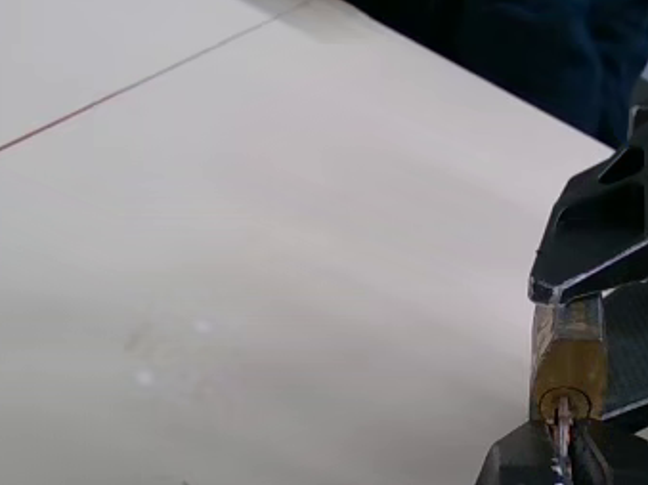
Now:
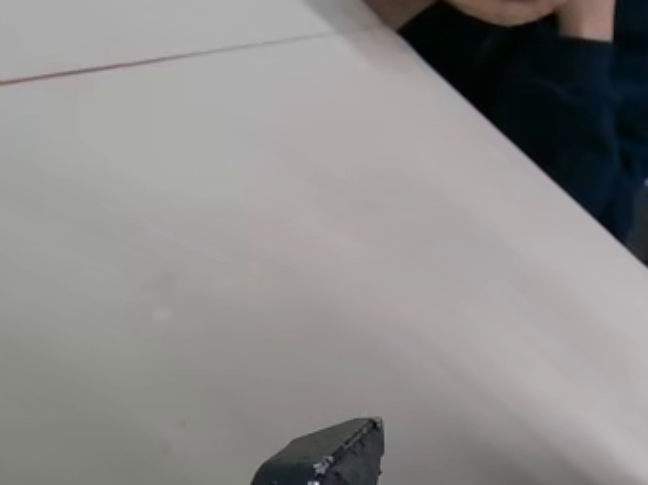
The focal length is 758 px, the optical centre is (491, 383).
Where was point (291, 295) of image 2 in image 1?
[277, 311]
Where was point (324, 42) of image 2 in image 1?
[264, 32]
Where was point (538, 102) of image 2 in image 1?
[502, 28]
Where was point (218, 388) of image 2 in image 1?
[218, 432]
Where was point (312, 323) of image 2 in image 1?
[305, 335]
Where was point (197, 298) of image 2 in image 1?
[179, 344]
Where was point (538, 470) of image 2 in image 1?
hidden
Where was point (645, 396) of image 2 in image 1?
out of view
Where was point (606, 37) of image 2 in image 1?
out of view
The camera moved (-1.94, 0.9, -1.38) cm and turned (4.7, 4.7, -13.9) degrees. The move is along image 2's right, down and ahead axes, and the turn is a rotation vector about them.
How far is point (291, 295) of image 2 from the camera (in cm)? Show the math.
In image 1: (277, 311)
Lens distortion: small
Without the rotation = (277, 311) rotated by (-4.7, -4.7, 13.9) degrees = (227, 314)
Disparity in x = 227 - 291 = -64 px
Pixels from centre = 227 - 491 = -264 px
Depth = (focal length * move right - pixels from centre * move ahead) / disparity = (758 * (-1.94) - (-264) * (-1.38)) / (-64) = (-1470.52 - 364.32) / (-64) = -1834.84 / (-64) = 28.7 cm
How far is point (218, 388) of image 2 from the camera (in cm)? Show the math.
In image 1: (218, 432)
Lens distortion: small
Without the rotation = (218, 432) rotated by (-4.7, -4.7, 13.9) degrees = (133, 419)
Disparity in x = 133 - 218 = -85 px
Pixels from centre = 133 - 491 = -358 px
Depth = (focal length * move right - pixels from centre * move ahead) / disparity = (758 * (-1.94) - (-358) * (-1.38)) / (-85) = (-1470.52 - 494.04) / (-85) = -1964.56 / (-85) = 23.1 cm
